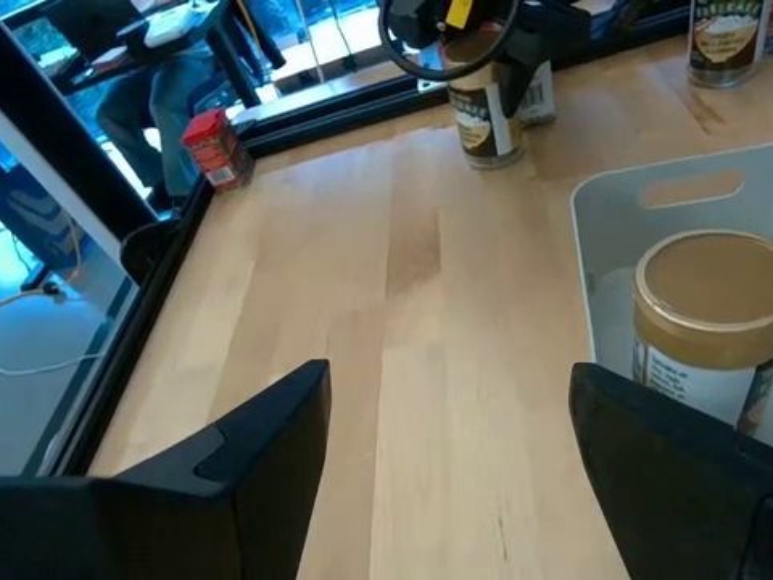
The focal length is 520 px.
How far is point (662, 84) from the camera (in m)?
0.50
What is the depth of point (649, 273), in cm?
21.7
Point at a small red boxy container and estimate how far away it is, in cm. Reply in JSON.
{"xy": [221, 158], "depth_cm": 61.5}
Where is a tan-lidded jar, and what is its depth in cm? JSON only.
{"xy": [719, 289], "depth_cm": 20.2}
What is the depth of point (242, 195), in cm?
62.4
